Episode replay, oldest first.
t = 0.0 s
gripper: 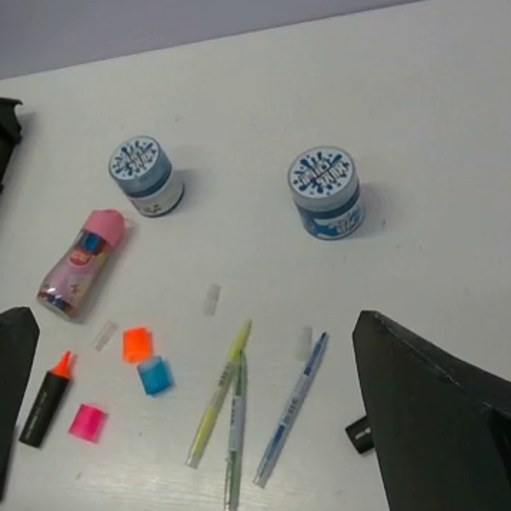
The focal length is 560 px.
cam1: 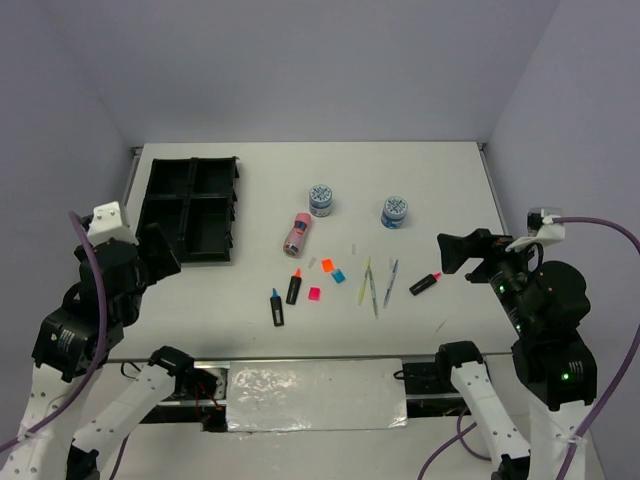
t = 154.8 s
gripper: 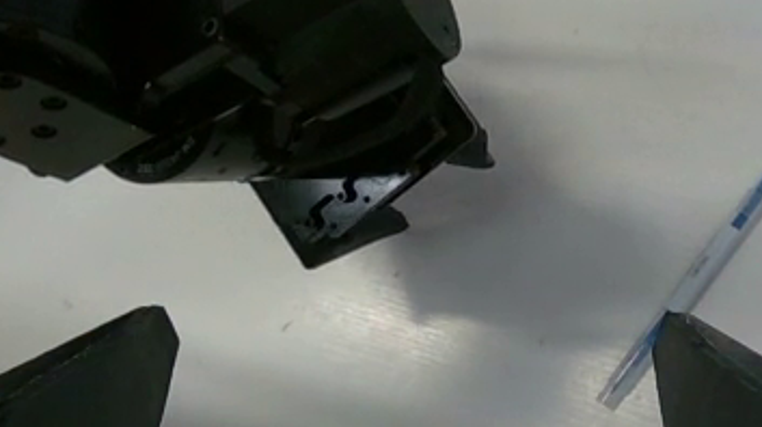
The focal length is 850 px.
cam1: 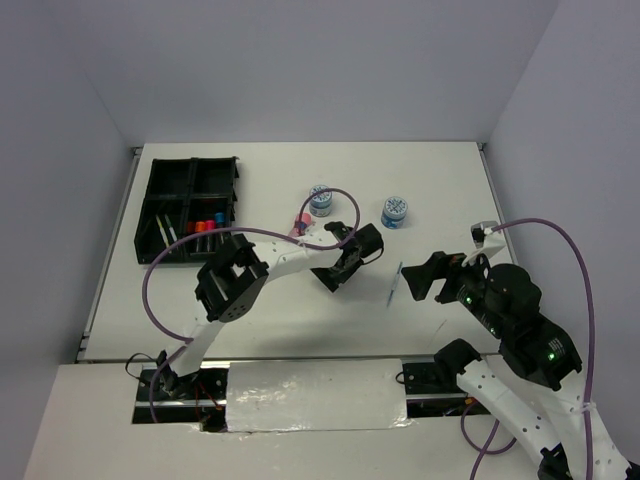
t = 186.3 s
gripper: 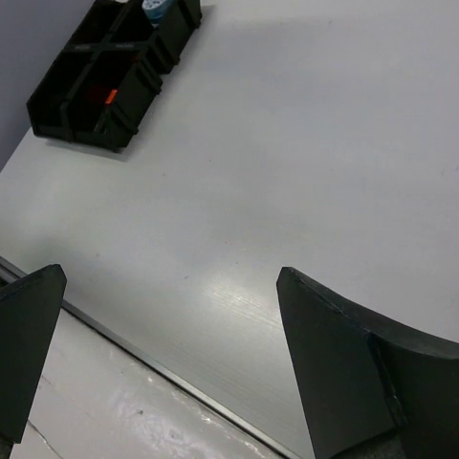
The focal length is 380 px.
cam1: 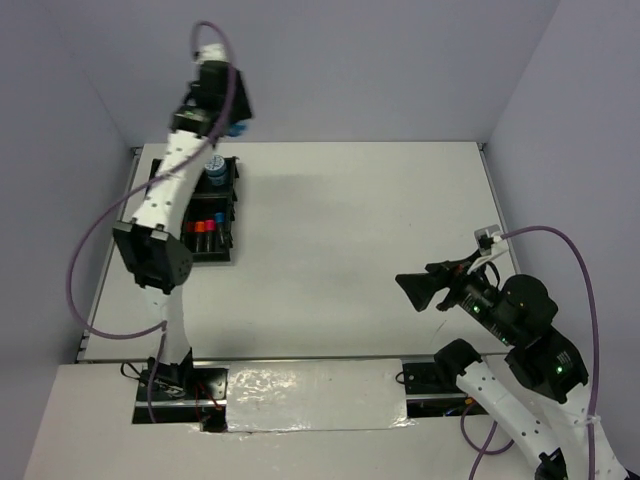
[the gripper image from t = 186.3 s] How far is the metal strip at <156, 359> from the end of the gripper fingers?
Around 0.343 m, I'd say.
